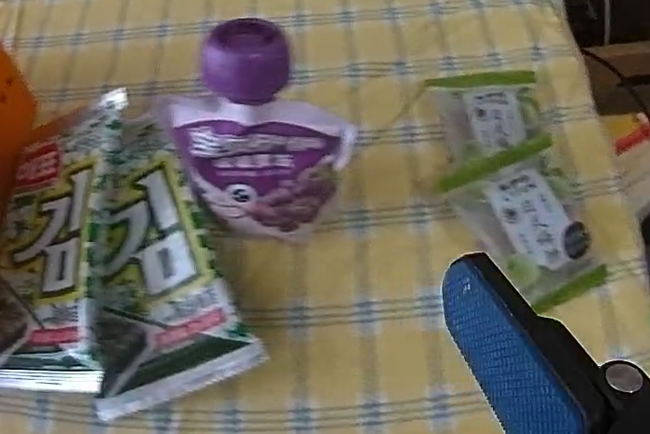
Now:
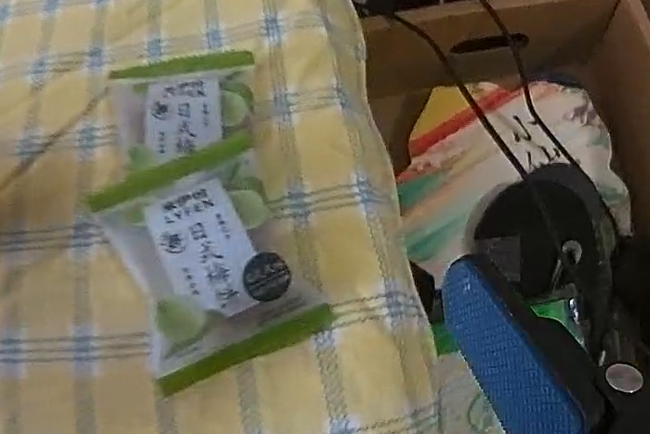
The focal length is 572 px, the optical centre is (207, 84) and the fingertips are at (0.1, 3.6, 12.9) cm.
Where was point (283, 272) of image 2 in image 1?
[585, 238]
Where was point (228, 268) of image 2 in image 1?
[552, 233]
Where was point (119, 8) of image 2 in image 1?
[411, 27]
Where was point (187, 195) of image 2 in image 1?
[515, 179]
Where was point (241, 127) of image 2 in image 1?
[537, 130]
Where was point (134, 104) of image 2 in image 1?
[455, 108]
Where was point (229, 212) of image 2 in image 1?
[548, 192]
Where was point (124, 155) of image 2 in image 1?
[453, 148]
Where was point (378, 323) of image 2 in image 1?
[636, 279]
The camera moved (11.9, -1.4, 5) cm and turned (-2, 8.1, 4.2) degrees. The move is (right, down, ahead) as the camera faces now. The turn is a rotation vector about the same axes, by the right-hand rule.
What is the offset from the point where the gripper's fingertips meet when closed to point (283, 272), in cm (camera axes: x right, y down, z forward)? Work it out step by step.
In image 1: (585, 238)
Lens distortion: too large to triangulate
Estimated depth ~ 18.8 cm
Right of the camera ~ 2.6 cm
Down from the camera ~ 6.4 cm
Offset = (right, down, depth) - fingertips = (2.6, 6.4, 18.8) - (0.1, 3.6, 12.9) = (2.5, 2.8, 5.9) cm
Between the fingers? no
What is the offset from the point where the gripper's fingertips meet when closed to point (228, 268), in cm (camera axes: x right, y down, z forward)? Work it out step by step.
In image 1: (552, 233)
Lens distortion: too large to triangulate
Estimated depth ~ 18.9 cm
Right of the camera ~ 0.7 cm
Down from the camera ~ 6.3 cm
Offset = (right, down, depth) - fingertips = (0.7, 6.3, 18.9) - (0.1, 3.6, 12.9) = (0.6, 2.7, 6.0) cm
Between the fingers? no
